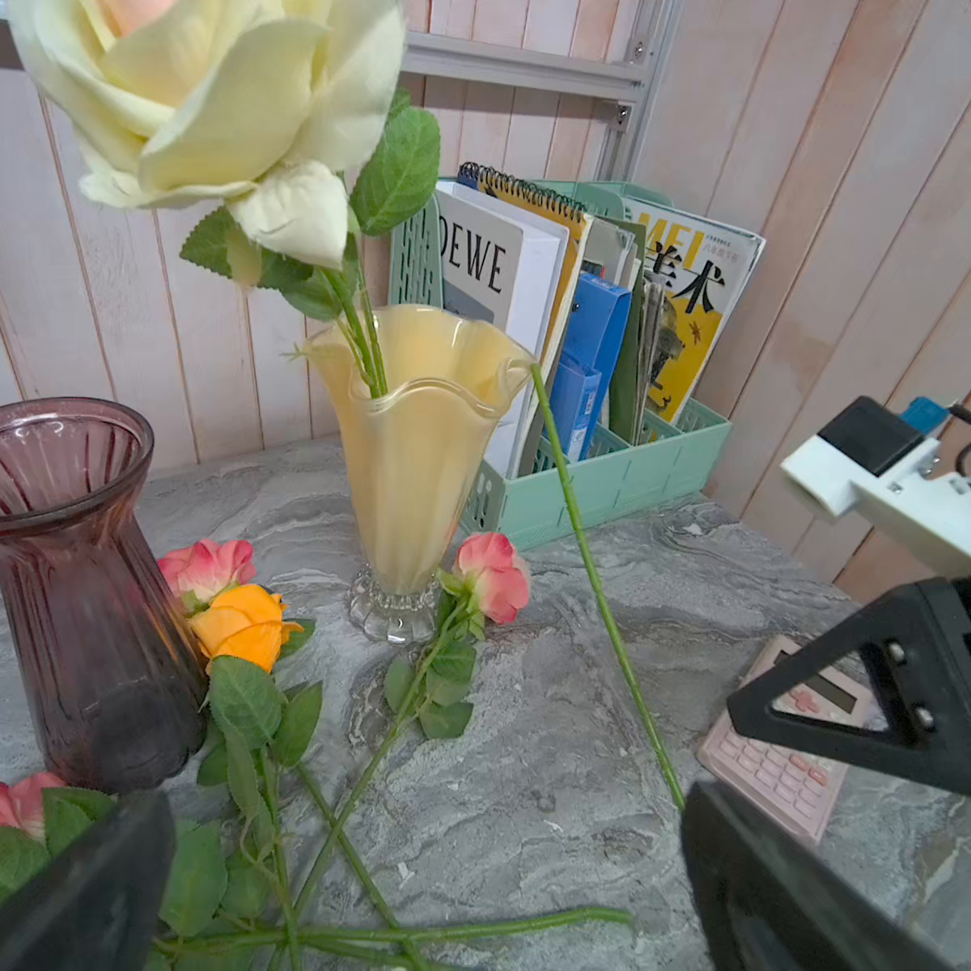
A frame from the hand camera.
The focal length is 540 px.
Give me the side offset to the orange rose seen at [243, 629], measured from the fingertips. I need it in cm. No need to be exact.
Left 12 cm
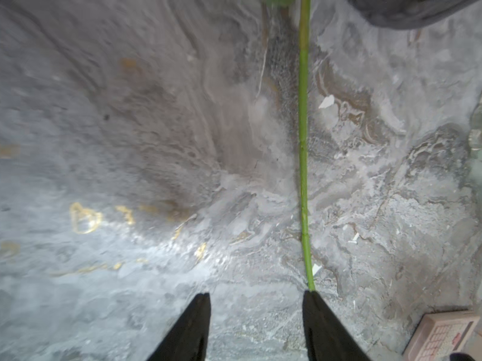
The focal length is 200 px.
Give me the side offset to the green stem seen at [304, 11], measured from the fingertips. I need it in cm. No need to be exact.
Right 3 cm
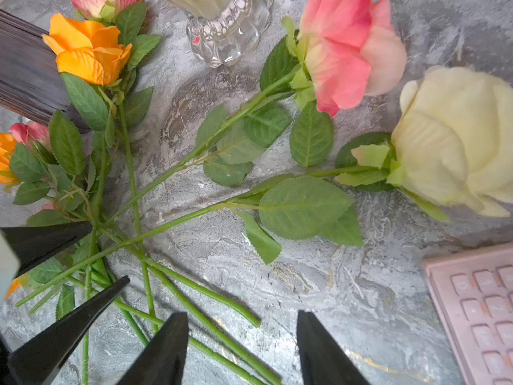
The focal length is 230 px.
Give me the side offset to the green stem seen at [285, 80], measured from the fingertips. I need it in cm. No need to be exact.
Right 3 cm
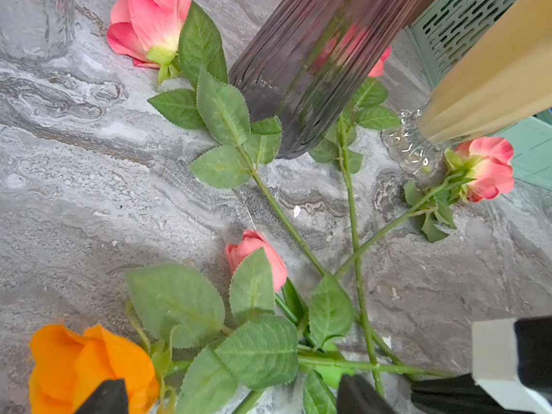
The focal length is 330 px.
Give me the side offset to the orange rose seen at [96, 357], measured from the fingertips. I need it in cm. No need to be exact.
Left 6 cm
